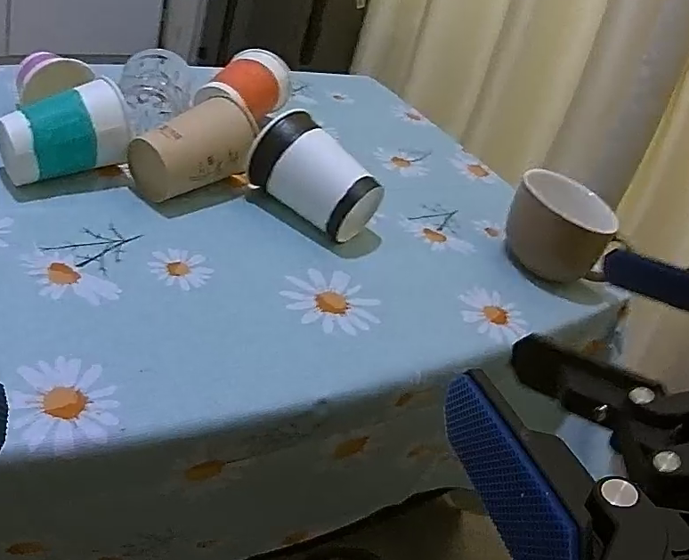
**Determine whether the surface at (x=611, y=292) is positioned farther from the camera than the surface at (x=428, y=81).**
No.

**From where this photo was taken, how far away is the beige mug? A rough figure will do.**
That's 0.43 m.

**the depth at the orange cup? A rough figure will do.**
Looks like 0.49 m.

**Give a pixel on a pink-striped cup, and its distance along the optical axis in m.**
(x=48, y=73), 0.37 m

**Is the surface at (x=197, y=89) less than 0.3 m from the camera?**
No.

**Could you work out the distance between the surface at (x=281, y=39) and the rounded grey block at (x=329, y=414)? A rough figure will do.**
I don't see the rounded grey block anywhere in the frame.

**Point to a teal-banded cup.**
(x=65, y=131)

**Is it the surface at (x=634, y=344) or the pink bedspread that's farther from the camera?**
I can't see the pink bedspread here.

